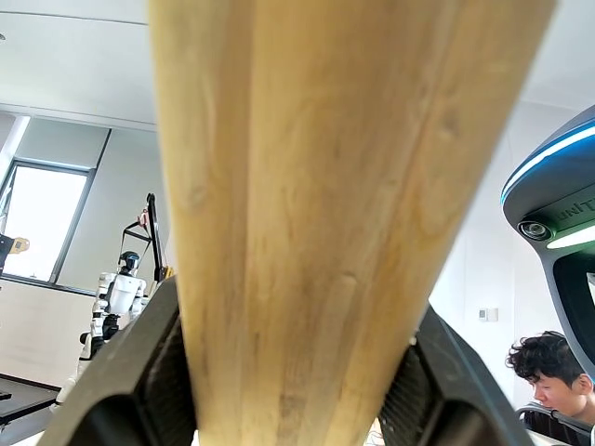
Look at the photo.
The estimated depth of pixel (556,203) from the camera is 14.3 cm.
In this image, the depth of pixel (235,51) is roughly 3.5 cm.
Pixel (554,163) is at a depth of 13.2 cm.
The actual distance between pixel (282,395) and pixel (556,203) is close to 16.6 cm.
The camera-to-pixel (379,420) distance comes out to 7.1 cm.
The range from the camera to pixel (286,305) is 5.2 cm.
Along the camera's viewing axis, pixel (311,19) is 3.4 cm out.
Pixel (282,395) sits 6.1 cm from the camera.
